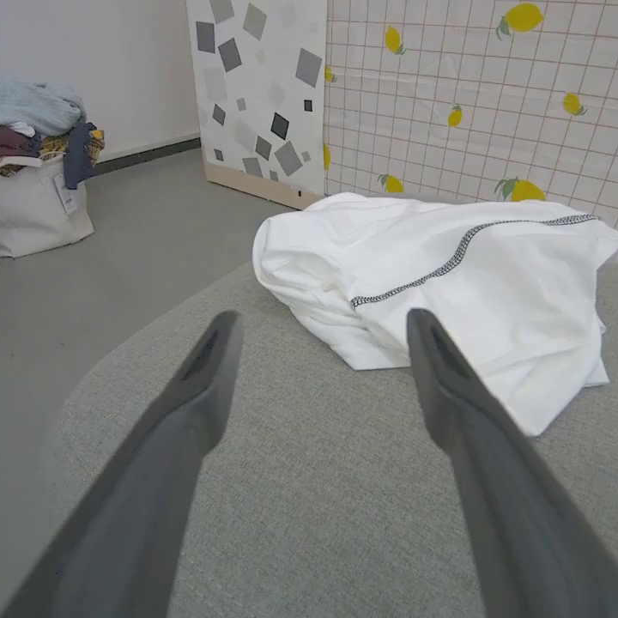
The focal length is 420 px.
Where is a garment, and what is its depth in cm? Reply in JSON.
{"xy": [361, 258], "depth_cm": 33.3}
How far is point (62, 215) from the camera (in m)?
1.19
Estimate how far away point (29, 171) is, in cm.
109.7
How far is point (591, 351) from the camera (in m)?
0.25
